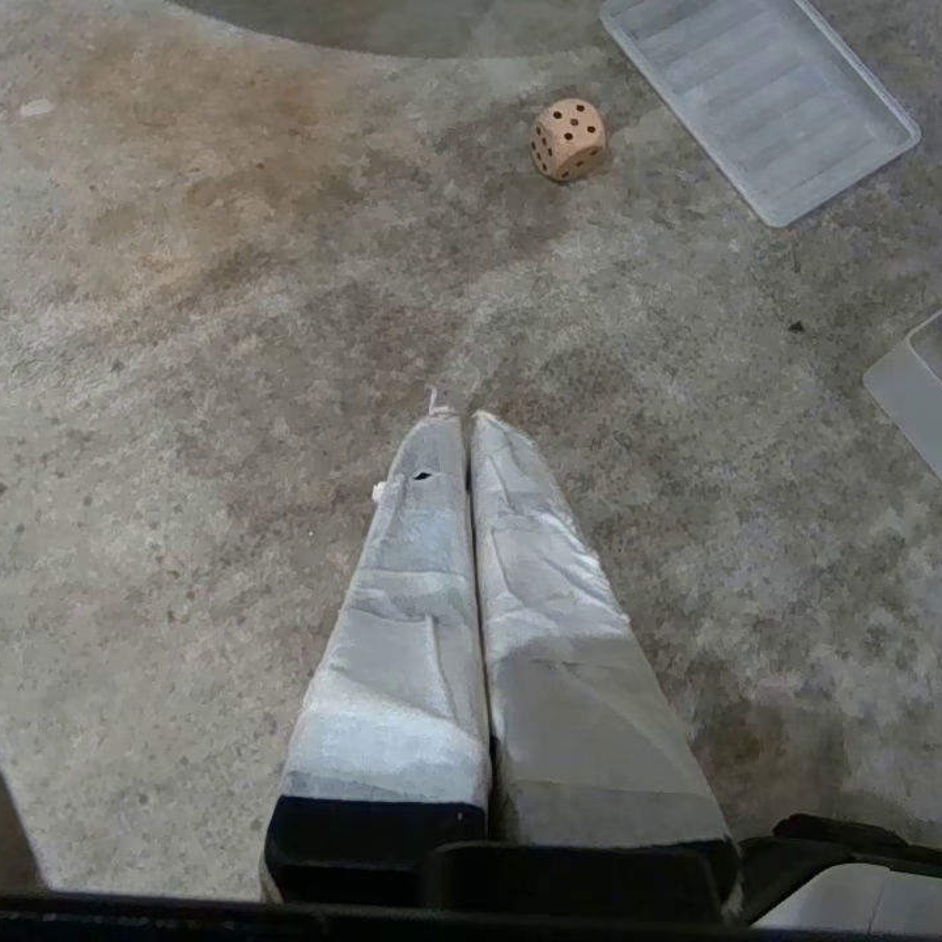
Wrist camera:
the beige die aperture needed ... 0.062 m
